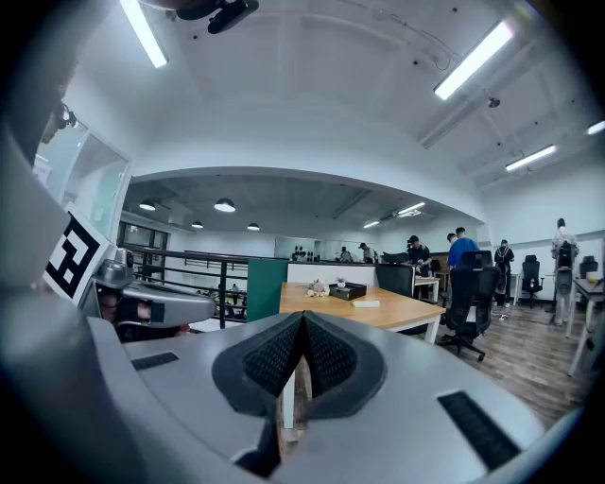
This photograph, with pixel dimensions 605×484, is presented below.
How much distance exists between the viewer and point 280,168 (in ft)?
5.591

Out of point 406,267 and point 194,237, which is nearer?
point 406,267

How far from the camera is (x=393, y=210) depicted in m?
5.036

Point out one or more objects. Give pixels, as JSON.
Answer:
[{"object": "glasses case", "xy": [364, 302]}]

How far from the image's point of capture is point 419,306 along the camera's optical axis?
29.27 inches

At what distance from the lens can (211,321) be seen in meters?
1.483

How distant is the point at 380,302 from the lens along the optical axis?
2.943ft

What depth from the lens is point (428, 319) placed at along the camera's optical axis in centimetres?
61.1

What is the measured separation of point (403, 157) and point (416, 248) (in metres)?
1.781

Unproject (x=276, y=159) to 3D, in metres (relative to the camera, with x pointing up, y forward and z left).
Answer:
(1.088, 1.698, 0.356)

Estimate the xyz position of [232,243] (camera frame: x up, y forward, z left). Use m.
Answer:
(-0.039, 5.609, 2.994)

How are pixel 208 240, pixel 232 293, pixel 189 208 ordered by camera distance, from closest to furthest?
pixel 232 293, pixel 189 208, pixel 208 240

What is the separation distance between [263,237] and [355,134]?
15.861 feet

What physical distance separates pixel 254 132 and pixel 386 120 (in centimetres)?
234.6

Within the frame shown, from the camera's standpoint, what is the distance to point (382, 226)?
20.171ft

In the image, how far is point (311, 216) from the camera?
19.258ft

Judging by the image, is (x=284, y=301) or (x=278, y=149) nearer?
(x=284, y=301)

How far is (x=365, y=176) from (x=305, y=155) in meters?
0.890
